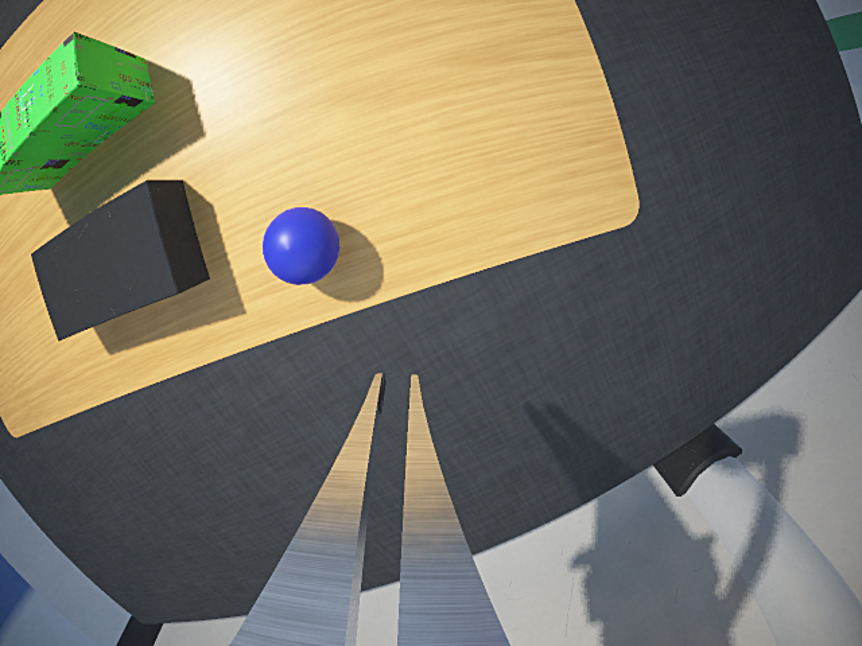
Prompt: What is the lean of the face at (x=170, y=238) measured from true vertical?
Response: 1 deg

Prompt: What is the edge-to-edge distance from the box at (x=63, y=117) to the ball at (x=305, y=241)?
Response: 131 millimetres

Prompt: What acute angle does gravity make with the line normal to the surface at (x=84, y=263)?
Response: 0 deg

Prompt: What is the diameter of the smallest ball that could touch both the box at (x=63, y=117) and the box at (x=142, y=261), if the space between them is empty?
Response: 50 millimetres

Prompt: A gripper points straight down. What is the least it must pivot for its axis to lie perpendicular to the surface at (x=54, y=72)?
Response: 0 deg

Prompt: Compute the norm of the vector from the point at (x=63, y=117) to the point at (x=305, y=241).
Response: 175 millimetres

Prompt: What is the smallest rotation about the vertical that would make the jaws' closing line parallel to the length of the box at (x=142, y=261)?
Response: 15 deg

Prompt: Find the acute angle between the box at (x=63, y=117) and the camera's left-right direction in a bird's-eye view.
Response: 18 deg

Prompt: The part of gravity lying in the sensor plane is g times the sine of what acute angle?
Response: 18 deg

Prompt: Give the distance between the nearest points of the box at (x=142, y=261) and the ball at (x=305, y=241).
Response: 53 millimetres

